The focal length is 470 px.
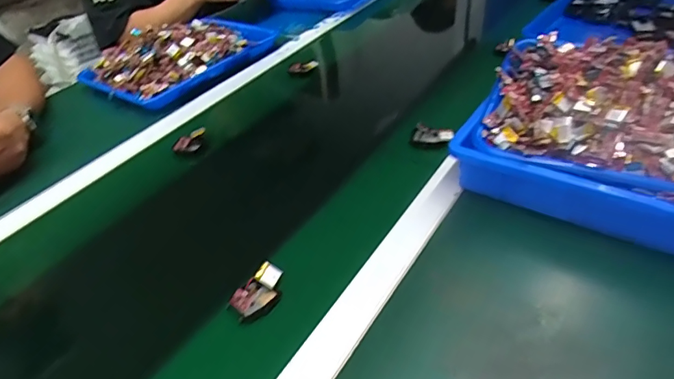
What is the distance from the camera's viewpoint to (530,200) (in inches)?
20.12

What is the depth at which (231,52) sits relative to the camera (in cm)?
88.0

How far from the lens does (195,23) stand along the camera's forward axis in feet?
3.222

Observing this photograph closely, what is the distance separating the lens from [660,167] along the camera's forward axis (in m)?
0.467

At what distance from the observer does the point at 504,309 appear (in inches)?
19.43

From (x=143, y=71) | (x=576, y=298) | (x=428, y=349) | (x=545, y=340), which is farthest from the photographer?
(x=143, y=71)

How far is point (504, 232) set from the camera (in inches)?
20.07

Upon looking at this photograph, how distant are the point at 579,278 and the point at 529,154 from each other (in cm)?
13.5

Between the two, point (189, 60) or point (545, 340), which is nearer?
point (545, 340)

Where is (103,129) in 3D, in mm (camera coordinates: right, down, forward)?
(-385, -99, 777)

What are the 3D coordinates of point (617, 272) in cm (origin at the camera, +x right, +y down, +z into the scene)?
(27.9, 8.3, 47.5)

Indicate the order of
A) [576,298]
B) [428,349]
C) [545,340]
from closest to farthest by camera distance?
1. [545,340]
2. [576,298]
3. [428,349]

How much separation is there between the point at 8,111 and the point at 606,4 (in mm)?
1033

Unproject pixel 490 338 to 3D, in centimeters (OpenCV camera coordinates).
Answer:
(16.2, 15.8, 50.5)

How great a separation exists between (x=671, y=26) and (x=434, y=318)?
671mm

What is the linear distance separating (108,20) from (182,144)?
21.36 inches

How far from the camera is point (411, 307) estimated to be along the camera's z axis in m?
0.528

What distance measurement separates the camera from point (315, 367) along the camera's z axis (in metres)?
0.687

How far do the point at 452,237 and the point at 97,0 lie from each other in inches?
38.59

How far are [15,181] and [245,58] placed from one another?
43.2 centimetres

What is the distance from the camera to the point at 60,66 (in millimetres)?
2084

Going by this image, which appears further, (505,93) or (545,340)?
(505,93)

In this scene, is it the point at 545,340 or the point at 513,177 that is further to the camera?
the point at 513,177
